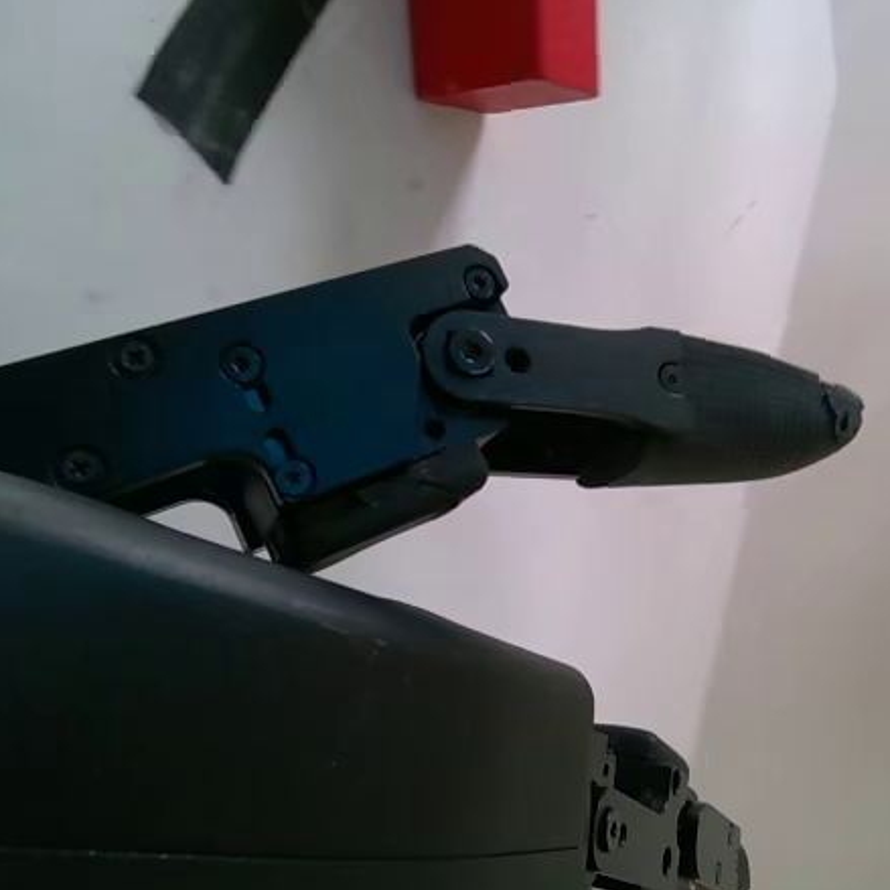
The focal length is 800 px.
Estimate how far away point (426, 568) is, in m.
0.285
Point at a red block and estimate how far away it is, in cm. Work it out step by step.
Position in the image: (501, 47)
Endpoints: (412, 51), (599, 51)
Size in pixels = 599 − 412 = 187 px
Physical size ≈ 5.8 cm
Depth = focal length × physical size / size in pixels = 800 × 5.8 / 187 = 24.8 cm
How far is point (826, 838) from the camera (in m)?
0.767
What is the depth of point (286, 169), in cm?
21.0
